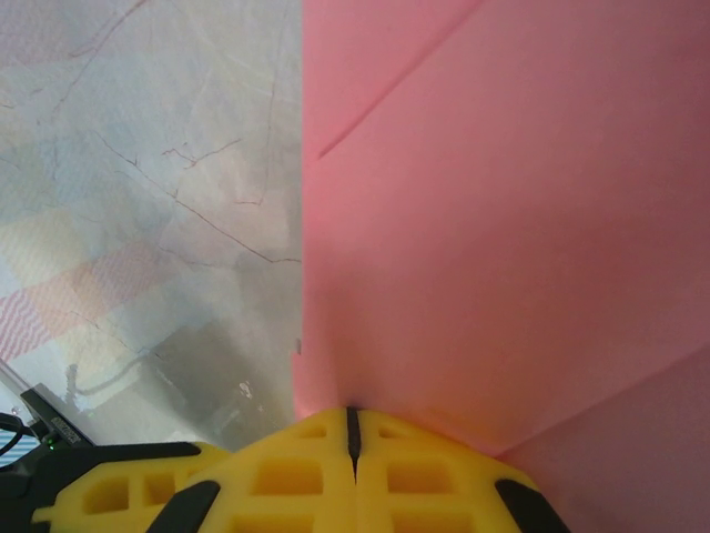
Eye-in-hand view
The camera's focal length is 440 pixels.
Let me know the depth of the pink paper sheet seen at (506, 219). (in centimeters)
about 5.3 centimeters
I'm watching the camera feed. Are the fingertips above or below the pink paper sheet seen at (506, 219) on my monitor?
below
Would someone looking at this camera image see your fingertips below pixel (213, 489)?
no
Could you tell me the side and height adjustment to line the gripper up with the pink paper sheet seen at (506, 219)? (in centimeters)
1.8 centimeters right, 5.4 centimeters up
